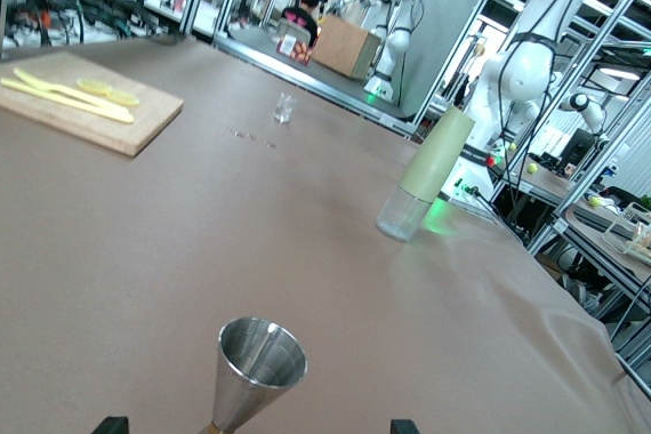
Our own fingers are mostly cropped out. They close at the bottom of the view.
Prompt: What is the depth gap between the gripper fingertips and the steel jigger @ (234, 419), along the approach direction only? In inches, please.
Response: 2.7 in

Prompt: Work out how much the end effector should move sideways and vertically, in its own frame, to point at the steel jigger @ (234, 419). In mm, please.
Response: 19 mm left / 30 mm down

